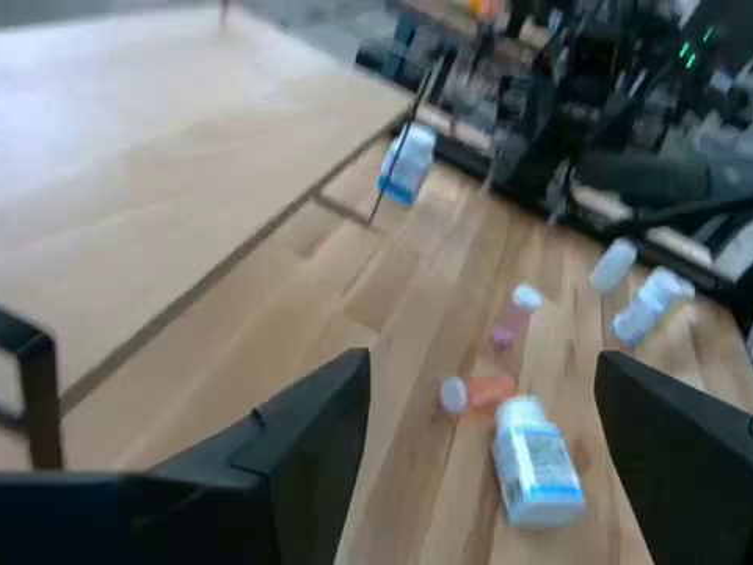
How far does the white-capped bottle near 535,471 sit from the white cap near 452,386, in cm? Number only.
9.3
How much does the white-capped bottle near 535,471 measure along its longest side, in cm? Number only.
9.3
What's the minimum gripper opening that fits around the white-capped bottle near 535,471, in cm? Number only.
5.3
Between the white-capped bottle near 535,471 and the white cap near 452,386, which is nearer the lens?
white-capped bottle
